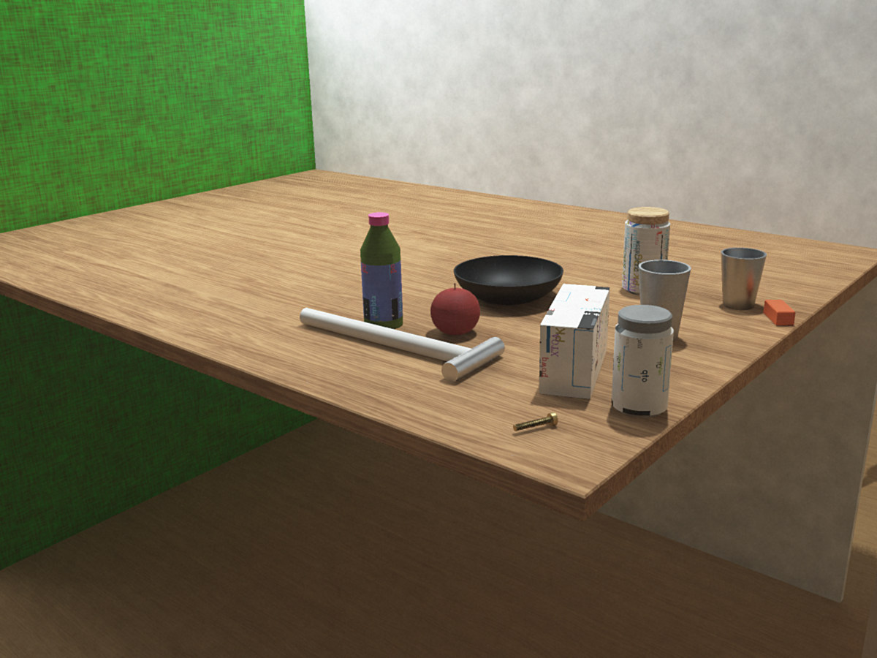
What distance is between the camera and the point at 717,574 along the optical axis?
80.45 inches

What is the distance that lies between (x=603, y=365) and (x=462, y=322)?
211mm

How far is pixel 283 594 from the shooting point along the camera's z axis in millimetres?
2007

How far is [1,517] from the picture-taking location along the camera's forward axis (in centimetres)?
209.1

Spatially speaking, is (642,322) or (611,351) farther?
(611,351)

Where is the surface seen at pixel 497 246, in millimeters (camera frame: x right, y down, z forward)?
(117, -164, 1756)

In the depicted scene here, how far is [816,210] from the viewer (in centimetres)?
173.4

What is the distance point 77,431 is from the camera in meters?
2.20

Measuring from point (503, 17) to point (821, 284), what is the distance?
3.299 ft

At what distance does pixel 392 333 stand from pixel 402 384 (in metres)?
0.13

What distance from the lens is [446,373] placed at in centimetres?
113.6

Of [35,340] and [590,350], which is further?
[35,340]

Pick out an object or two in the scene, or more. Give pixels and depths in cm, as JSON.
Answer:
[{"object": "box", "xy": [574, 341], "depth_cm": 105.8}, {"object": "bottle", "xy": [381, 275], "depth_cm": 128.8}]

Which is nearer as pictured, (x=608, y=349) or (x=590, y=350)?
(x=590, y=350)

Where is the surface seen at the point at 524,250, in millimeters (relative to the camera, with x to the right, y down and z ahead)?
(168, -154, 1726)

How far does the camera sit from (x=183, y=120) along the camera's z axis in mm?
2248

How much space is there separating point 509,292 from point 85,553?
55.67 inches

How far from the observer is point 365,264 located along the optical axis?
129.2 centimetres
